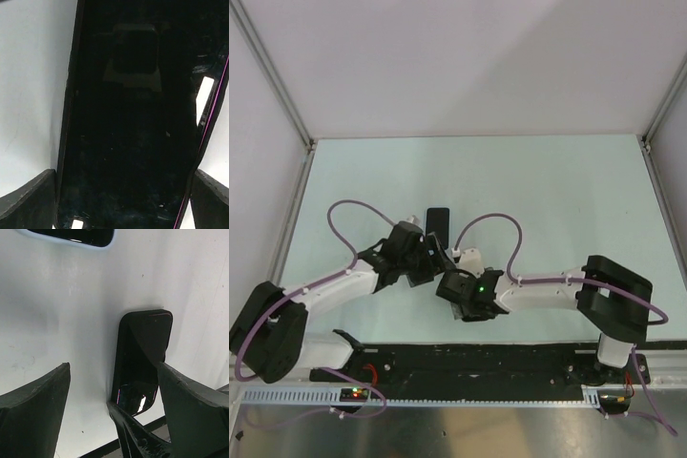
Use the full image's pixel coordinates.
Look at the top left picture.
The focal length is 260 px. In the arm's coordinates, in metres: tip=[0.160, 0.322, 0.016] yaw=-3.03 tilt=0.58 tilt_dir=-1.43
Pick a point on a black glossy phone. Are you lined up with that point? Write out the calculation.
Black glossy phone: at (140, 119)
Where the gripper would land: (124, 176)
Gap right in the picture ≈ 0.009 m
Gap up in the picture ≈ 0.034 m
Picture right, in the arm's axes = (cos(yaw), sin(yaw)) = (cos(-3.03), sin(-3.03)) = (-0.994, -0.111)
Picture up, in the arm's axes = (-sin(yaw), cos(yaw)) = (0.111, -0.994)
Move = gap right * picture right + gap up * picture up = 0.009 * (-0.994, -0.111) + 0.034 * (0.111, -0.994) = (-0.005, -0.035) m
Goal = tip + move = (0.160, 0.322) + (-0.005, -0.035) = (0.155, 0.287) m
Length of the move = sqrt((-0.005)^2 + (-0.035)^2) = 0.035 m
Lined up (within 0.02 m)? 0.035 >= 0.02, so no
